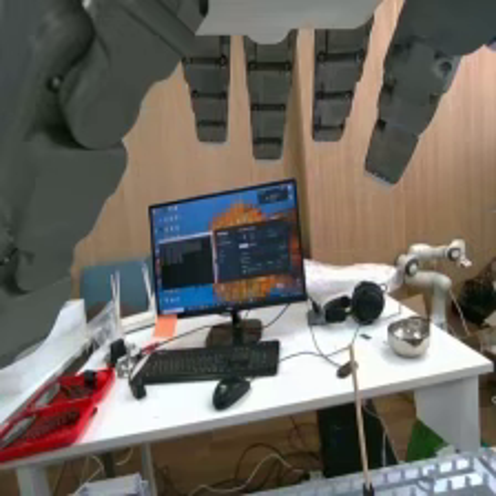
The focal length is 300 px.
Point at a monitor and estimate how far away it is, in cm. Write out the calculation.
Pixel: (233, 251)
Edges: (153, 269), (303, 256)
Apparent size = sqrt((303 - 153)^2 + (269 - 256)^2) = 151 px
Actual size ≈ 55.0 cm
Depth = focal length * actual size / apparent size = 300 * 55.0 / 151 = 109.3 cm
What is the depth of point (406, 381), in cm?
73.2
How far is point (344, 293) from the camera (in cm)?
115.9
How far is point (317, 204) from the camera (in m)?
2.594
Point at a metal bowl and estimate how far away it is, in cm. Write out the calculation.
Pixel: (410, 337)
Edges: (388, 337), (428, 337)
Apparent size = 428 - 388 = 40 px
Actual size ≈ 10.3 cm
Depth = focal length * actual size / apparent size = 300 * 10.3 / 40 = 77.2 cm
